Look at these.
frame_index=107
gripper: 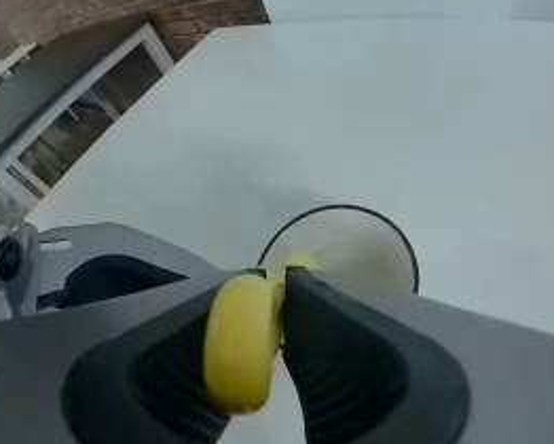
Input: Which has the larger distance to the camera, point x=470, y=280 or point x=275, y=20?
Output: Point x=275, y=20.
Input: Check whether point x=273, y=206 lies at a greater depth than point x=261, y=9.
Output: Nope.
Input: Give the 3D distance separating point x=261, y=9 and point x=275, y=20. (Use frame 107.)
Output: 275 millimetres.
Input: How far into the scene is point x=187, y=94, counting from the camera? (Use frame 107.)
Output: 466 millimetres.
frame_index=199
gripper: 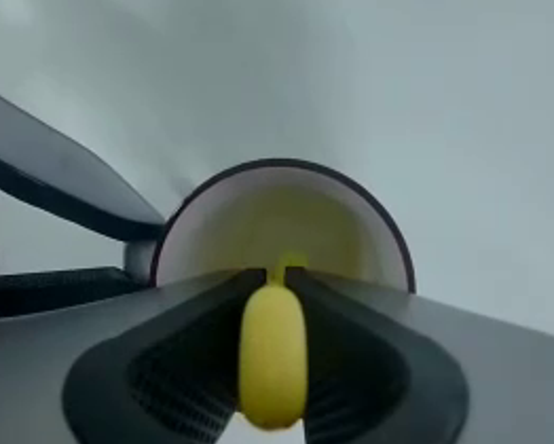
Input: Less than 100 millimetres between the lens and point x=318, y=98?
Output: Nope.
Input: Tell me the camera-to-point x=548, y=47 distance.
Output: 160 millimetres.
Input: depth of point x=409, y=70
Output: 176 millimetres.
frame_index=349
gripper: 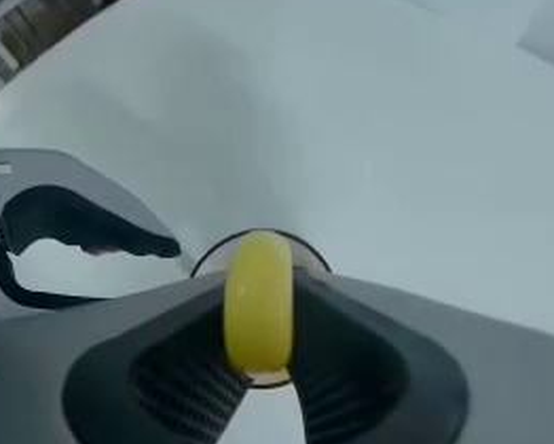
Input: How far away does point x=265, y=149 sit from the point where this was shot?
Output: 294 millimetres.
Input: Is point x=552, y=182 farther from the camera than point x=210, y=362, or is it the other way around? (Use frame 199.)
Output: Point x=552, y=182.
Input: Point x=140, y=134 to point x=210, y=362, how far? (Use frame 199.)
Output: 159 millimetres.
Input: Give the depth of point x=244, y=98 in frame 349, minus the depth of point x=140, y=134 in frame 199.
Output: 115 millimetres.
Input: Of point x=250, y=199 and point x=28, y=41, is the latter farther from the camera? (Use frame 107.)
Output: Yep.
